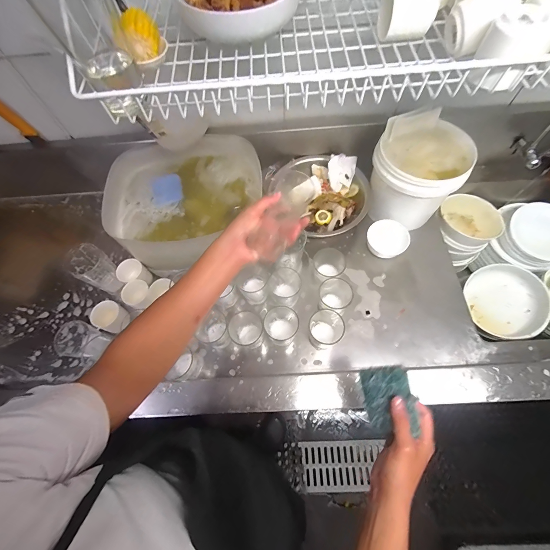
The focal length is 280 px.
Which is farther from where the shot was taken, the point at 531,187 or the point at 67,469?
the point at 531,187

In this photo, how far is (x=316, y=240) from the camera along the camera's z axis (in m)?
0.805

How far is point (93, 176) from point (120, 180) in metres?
0.254

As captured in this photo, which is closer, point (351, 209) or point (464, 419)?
point (351, 209)

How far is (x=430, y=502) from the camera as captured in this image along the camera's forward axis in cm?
127.7

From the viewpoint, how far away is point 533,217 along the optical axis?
0.868 m

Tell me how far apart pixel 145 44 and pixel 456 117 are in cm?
79.0

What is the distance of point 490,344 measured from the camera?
65.7 centimetres

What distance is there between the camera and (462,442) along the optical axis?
128.2 cm

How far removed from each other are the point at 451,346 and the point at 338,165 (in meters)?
0.536

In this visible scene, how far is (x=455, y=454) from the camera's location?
128.1 centimetres

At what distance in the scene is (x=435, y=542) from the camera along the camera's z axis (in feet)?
3.913

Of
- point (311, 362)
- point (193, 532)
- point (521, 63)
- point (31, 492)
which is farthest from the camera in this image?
point (311, 362)

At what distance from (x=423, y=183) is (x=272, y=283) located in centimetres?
41.8

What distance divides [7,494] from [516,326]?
99.0 centimetres

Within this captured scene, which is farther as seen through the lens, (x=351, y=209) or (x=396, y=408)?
(x=351, y=209)

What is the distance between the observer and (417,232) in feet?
2.947

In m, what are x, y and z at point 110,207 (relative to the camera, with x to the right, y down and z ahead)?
(-0.395, -0.161, 0.678)

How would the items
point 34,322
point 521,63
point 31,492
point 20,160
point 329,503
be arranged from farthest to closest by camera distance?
point 329,503 > point 20,160 > point 34,322 > point 521,63 > point 31,492

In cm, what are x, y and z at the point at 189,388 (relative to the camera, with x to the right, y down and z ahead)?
(-19.1, 25.2, 62.8)

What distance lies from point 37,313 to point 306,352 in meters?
0.721

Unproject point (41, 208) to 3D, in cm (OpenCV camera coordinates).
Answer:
(-74.6, -21.4, 90.3)

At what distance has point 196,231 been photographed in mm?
695
